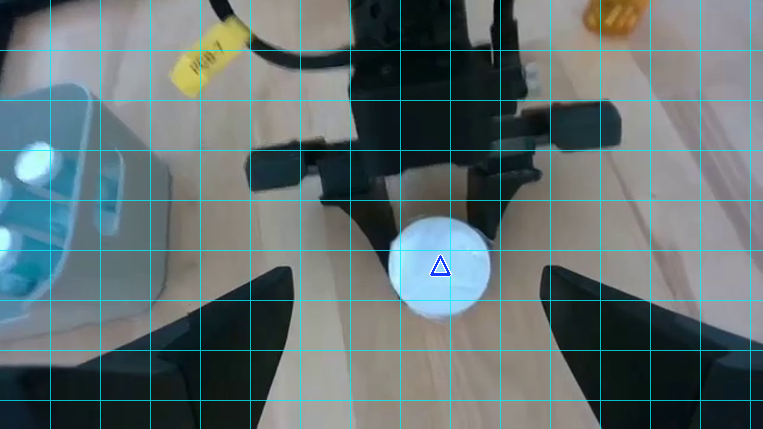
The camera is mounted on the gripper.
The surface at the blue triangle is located 7cm from the end effector's fingertips.
